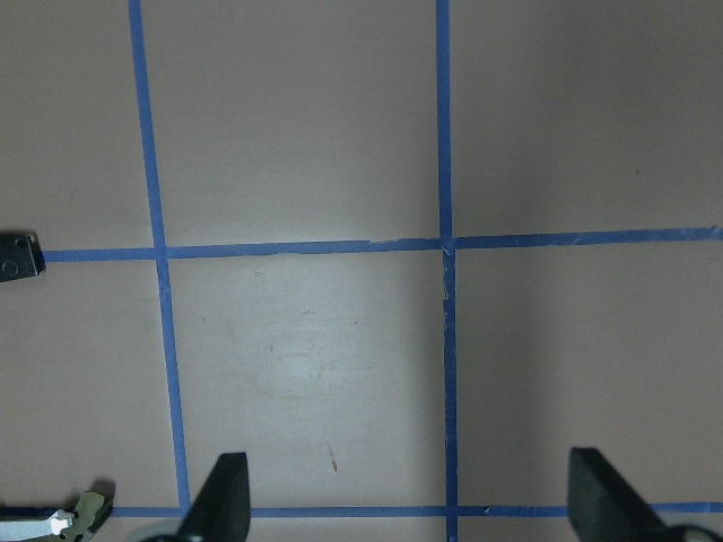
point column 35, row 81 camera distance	42.3 cm
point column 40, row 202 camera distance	44.0 cm
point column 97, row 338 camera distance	45.7 cm
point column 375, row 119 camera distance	41.5 cm
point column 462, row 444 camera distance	45.6 cm
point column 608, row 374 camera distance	43.9 cm
